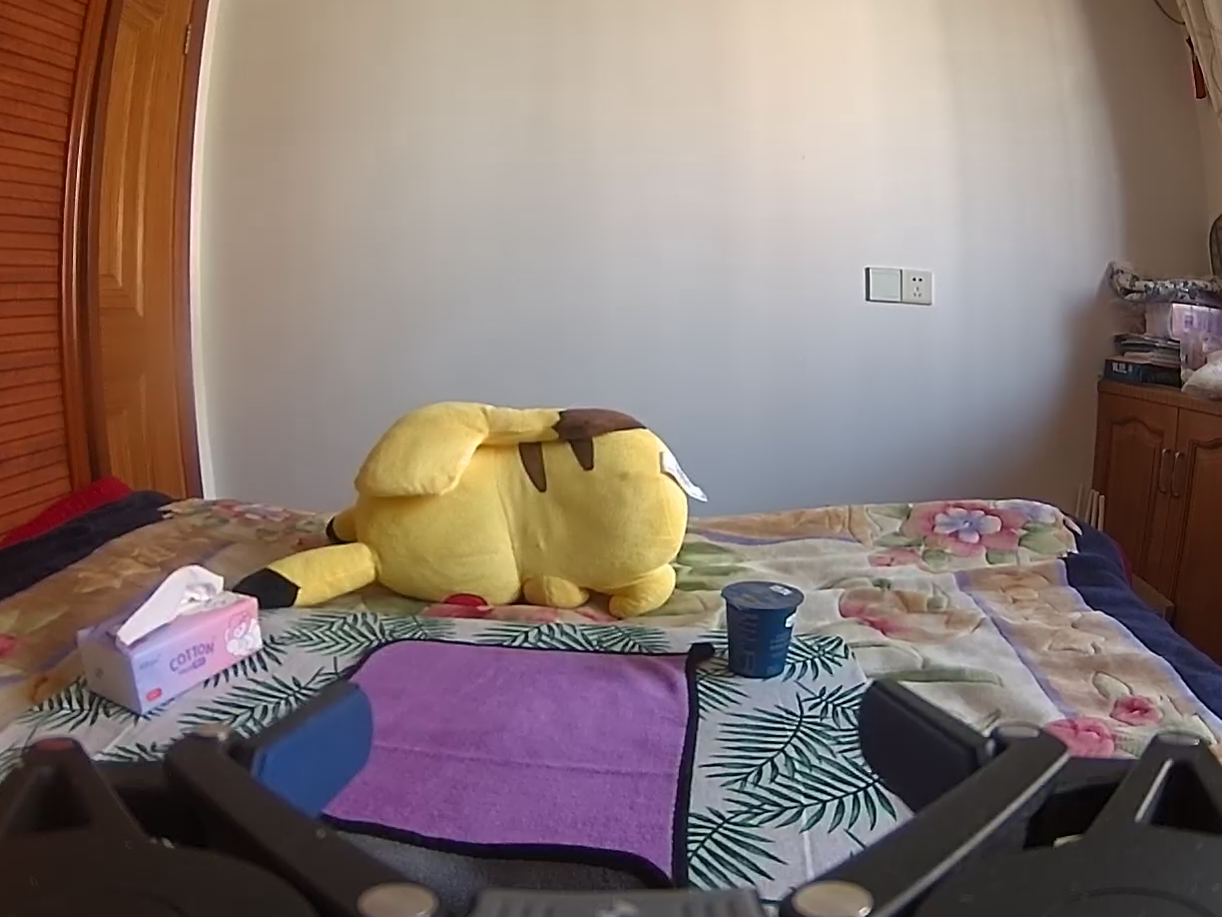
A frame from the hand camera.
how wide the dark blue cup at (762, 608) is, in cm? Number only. 5
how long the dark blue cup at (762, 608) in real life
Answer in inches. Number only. 3
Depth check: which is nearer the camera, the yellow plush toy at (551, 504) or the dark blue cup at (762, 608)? dark blue cup
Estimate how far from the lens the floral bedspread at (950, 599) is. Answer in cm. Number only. 77
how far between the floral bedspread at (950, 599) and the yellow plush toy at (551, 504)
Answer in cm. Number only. 46
